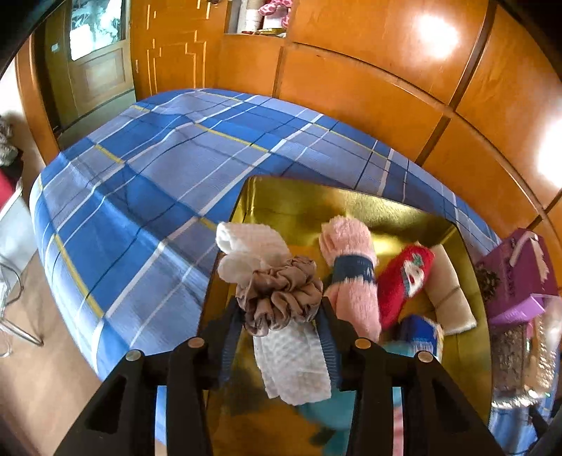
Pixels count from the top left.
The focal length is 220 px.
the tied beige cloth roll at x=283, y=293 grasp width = 0.028 meters.
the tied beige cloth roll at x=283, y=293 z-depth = 0.102 meters.
